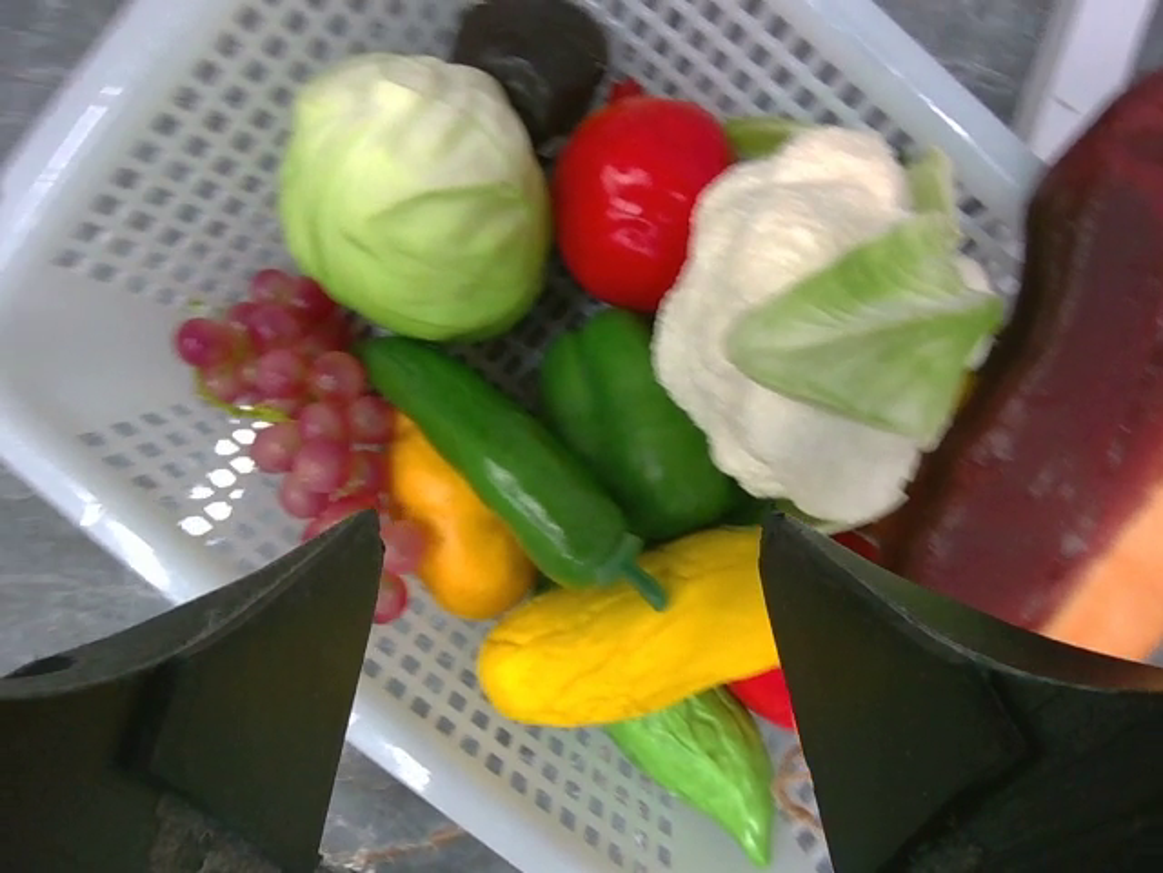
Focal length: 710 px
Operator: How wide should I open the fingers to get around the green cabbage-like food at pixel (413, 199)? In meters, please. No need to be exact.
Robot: Around 0.09m.
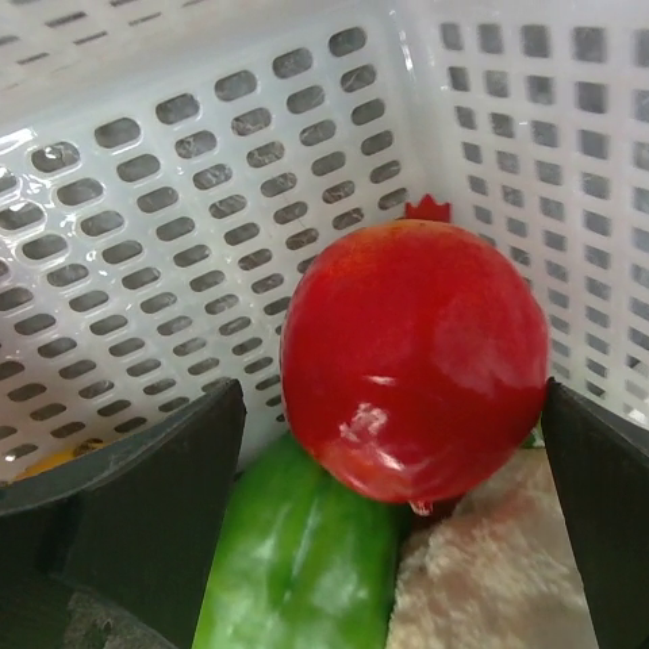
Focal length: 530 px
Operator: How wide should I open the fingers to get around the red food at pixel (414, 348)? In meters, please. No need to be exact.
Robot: Around 0.07m.
